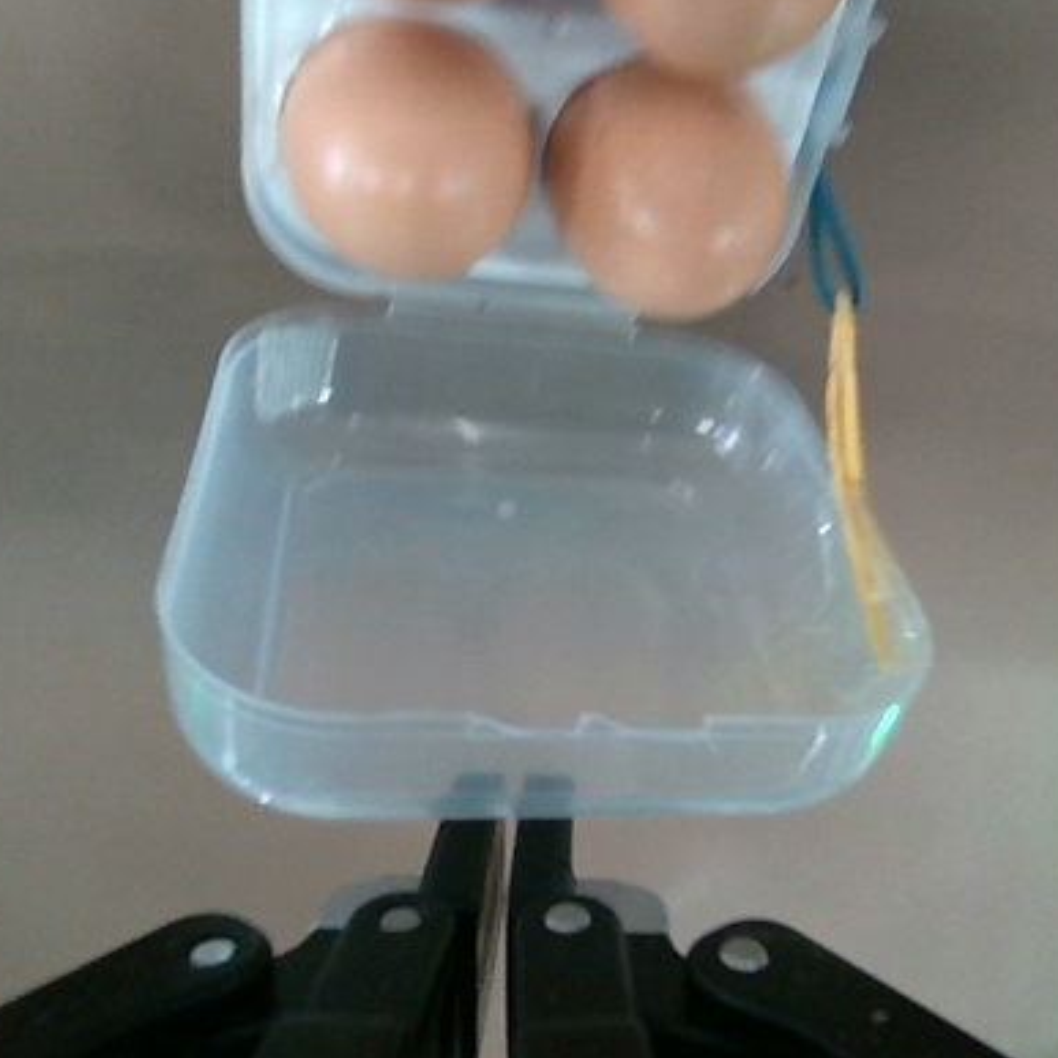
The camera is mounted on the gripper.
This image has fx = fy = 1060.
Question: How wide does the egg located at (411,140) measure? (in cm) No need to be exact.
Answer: 4 cm

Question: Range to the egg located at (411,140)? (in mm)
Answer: 161 mm

